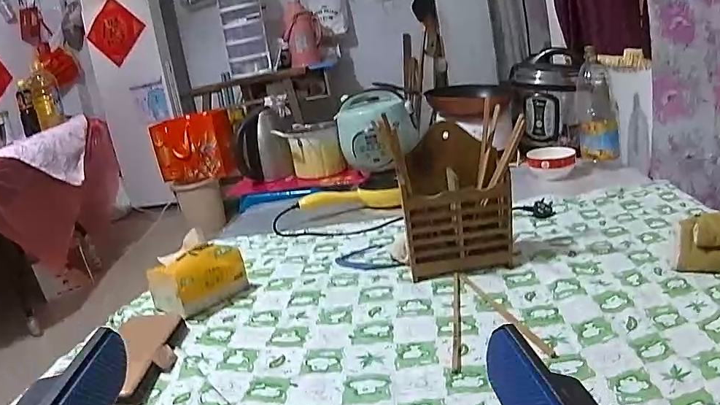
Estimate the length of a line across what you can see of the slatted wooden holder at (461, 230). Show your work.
Actual span ≈ 20.2 cm
Opposite edges: (440, 122), (463, 270)
Span in the image = √((463 - 440)² + (270 - 122)²) = 150 px
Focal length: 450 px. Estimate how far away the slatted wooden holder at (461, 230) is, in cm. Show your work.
Depth = focal length × actual span / span in the image = 450 × 20.2 / 150 = 60.6 cm
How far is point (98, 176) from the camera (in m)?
2.037
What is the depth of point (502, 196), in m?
0.538
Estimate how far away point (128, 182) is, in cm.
286.2
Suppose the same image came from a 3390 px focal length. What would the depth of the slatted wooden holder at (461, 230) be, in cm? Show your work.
Depth = focal length × actual span / span in the image = 3390 × 20.2 / 150 = 456.5 cm
